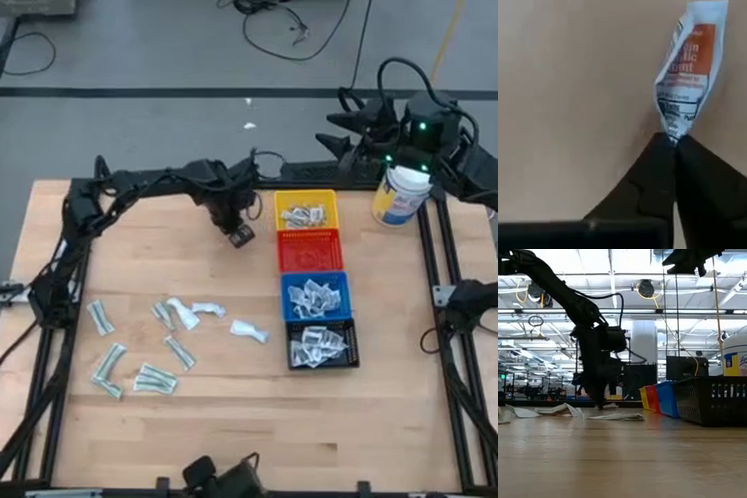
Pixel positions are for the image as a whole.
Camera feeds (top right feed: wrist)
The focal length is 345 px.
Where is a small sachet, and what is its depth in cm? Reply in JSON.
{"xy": [691, 56], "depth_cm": 9.8}
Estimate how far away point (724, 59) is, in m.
0.10
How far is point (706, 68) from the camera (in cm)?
9.8
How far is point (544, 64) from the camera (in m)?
0.10
